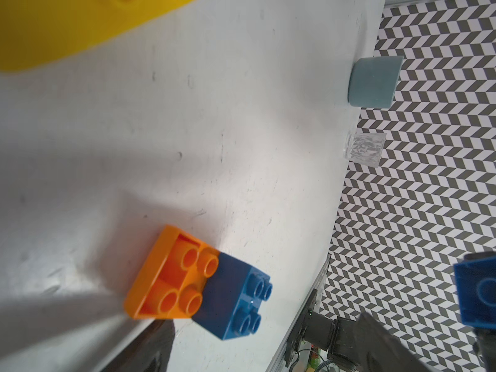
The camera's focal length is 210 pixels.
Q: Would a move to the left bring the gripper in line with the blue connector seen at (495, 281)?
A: no
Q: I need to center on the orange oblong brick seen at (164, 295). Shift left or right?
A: left
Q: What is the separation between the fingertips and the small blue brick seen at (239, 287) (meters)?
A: 0.014
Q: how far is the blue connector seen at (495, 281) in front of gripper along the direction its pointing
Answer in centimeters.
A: 1.1
